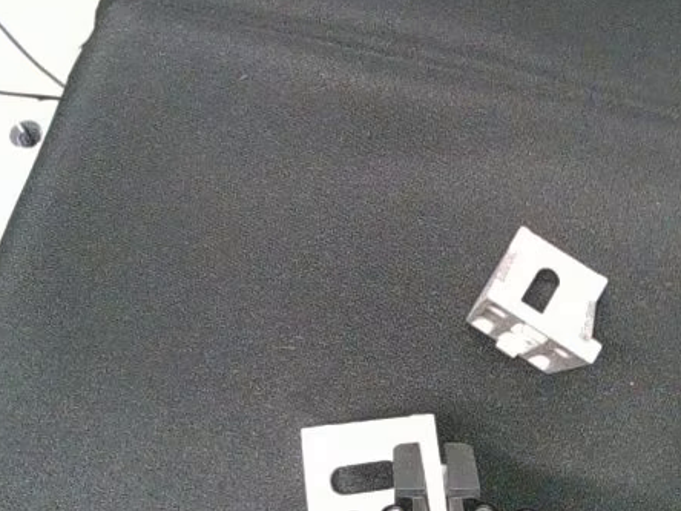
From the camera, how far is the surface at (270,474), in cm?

Roughly 19.9 cm from the viewpoint.

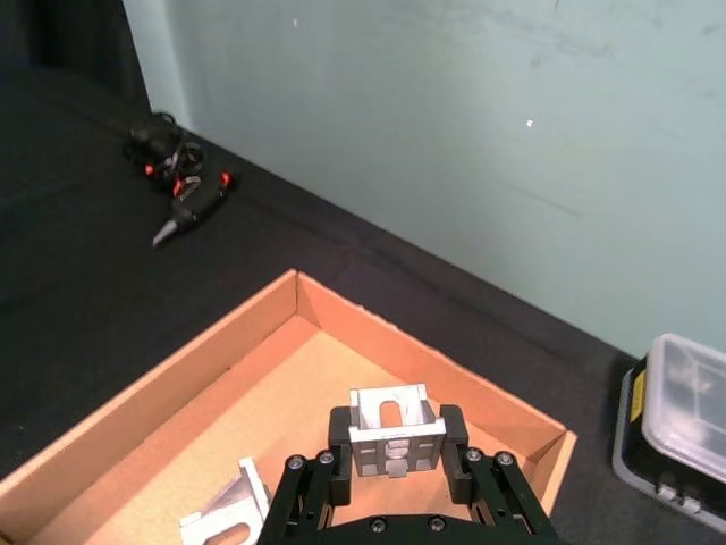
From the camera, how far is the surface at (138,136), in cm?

Roughly 41.2 cm from the viewpoint.

